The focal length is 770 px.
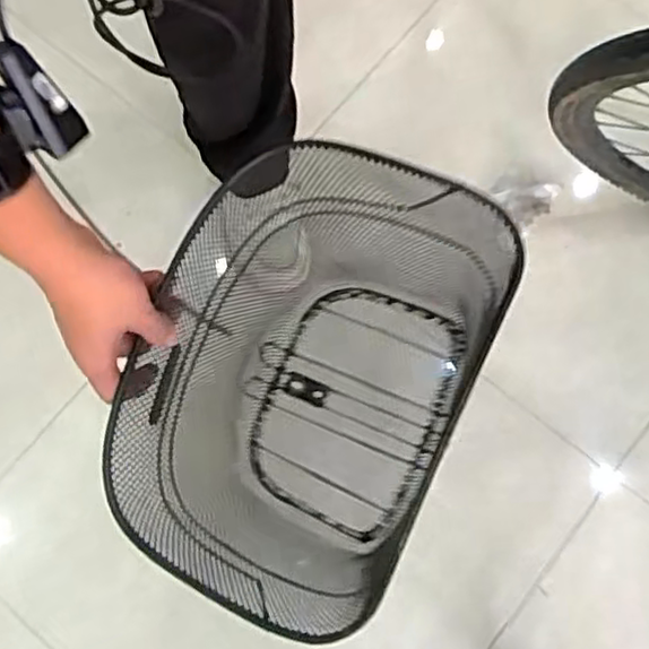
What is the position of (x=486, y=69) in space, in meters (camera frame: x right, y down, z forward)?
(0.244, -0.384, 1.165)

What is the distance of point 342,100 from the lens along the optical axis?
112.5 cm

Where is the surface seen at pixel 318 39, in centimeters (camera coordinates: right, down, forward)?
(-0.9, -42.3, 114.3)

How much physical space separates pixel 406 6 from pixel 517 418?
645 millimetres

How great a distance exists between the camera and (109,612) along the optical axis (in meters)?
0.921

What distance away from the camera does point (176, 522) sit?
612 mm

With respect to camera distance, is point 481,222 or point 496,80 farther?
point 496,80

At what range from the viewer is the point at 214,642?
0.930m

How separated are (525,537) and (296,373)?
0.402 metres

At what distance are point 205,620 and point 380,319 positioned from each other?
42.8 cm

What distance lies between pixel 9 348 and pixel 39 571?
0.958 feet

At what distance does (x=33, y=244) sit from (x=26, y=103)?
0.084 meters

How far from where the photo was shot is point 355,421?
0.795 meters

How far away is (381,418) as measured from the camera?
0.787 metres

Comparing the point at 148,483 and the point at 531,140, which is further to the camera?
the point at 531,140

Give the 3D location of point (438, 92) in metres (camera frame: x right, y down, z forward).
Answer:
(0.169, -0.347, 1.153)

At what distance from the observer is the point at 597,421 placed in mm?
1022

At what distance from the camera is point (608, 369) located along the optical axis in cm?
104.4

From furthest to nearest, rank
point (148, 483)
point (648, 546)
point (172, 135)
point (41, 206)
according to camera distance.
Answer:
1. point (172, 135)
2. point (648, 546)
3. point (148, 483)
4. point (41, 206)

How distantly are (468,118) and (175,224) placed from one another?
0.458 meters

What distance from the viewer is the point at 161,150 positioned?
43.07 inches

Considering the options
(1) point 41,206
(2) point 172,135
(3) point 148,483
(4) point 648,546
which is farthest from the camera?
(2) point 172,135
